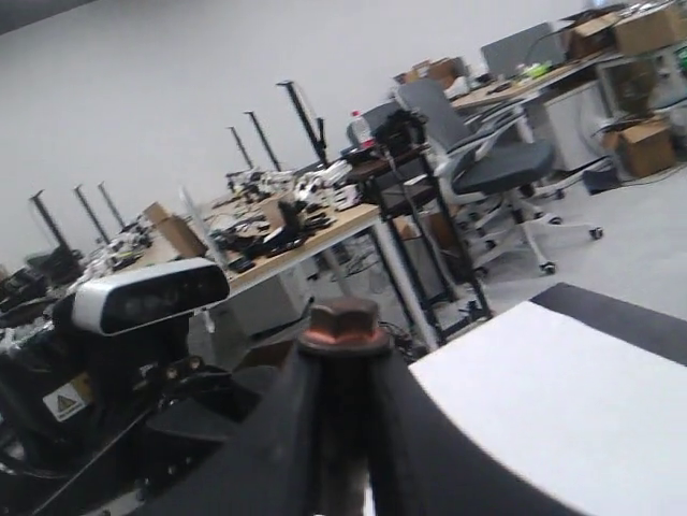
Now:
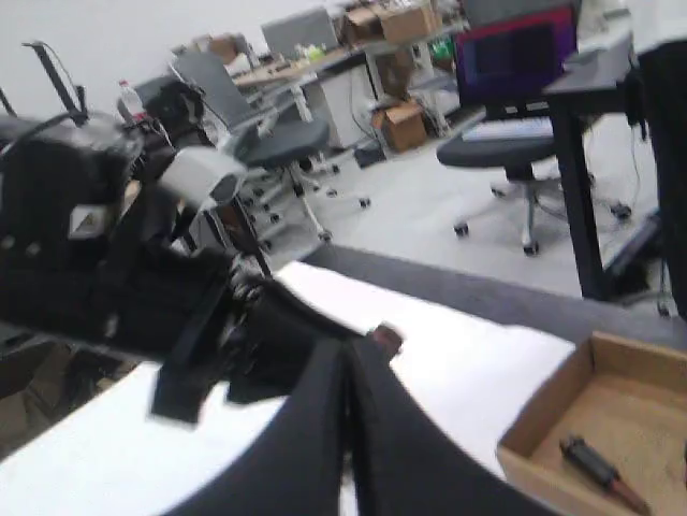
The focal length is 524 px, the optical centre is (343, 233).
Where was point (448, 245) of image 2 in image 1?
out of view
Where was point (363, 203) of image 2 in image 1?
[594, 234]
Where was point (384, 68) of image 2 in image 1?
[620, 82]
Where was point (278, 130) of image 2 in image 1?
[497, 153]
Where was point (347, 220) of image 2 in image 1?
[574, 252]
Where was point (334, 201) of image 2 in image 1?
[559, 229]
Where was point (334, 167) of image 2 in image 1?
[558, 191]
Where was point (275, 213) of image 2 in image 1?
[491, 239]
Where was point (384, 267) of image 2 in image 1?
[639, 320]
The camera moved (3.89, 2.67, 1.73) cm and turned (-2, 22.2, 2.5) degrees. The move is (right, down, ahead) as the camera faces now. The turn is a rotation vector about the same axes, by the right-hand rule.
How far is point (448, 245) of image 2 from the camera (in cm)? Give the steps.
In image 1: out of view, so can't triangulate
Estimated depth ≈ 214.8 cm
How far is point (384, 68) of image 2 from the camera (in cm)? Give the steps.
In image 1: (620, 82)
Lens distortion: small
Corrected for the turn = (620, 82) rotated by (2, -22.2, -2.5) degrees = (390, 73)
Parallax in x = 390 - 384 = 6 px, too small to triangulate
Estimated depth ≈ 355.4 cm
